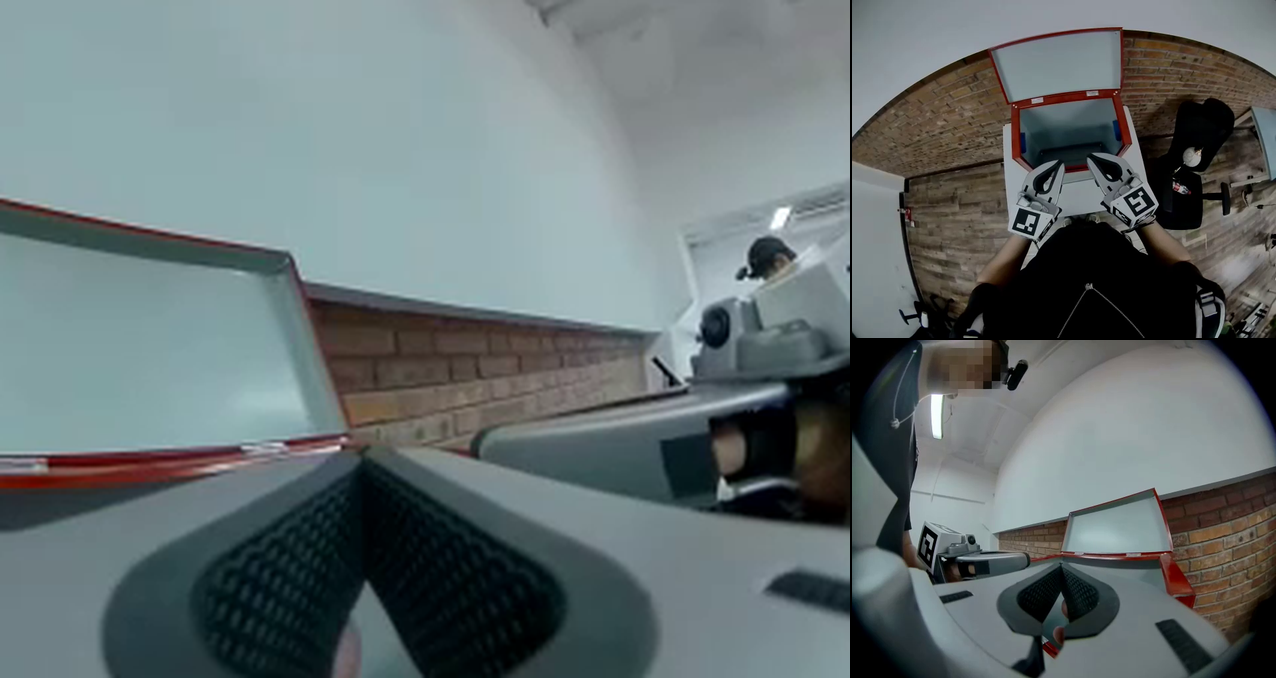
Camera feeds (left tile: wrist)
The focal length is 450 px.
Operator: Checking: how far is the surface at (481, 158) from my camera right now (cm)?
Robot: The camera is 97.0 cm from the surface at (481, 158).
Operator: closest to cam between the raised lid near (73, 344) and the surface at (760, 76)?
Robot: The closer one is the raised lid near (73, 344).
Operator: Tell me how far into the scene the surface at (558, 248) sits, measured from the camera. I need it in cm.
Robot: It's 135.1 cm away.
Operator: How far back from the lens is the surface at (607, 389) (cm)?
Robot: The depth is 214.8 cm.
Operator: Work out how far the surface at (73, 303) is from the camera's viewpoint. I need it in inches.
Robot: Estimated at 11.3 in.
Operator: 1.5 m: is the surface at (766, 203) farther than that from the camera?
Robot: Yep
